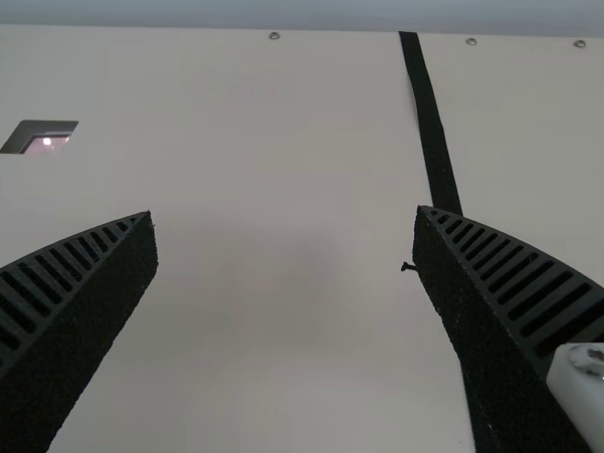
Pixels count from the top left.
Could you estimate how far the spot at pixel (551, 5) is from the camera? No need to be exact. Spell it out.
Answer:
Twenty inches
What depth does the camera see the spot at pixel (381, 112) at? No need to be exact. Spell it out.
Answer:
Sixteen inches
From where this photo was taken, how far away is the spot at pixel (313, 73)? No need to be exact. Spell it out.
Answer:
Eighteen inches
Tell me whether the spot at pixel (380, 230) is closer to the camera than the spot at pixel (269, 62).
Answer:
Yes
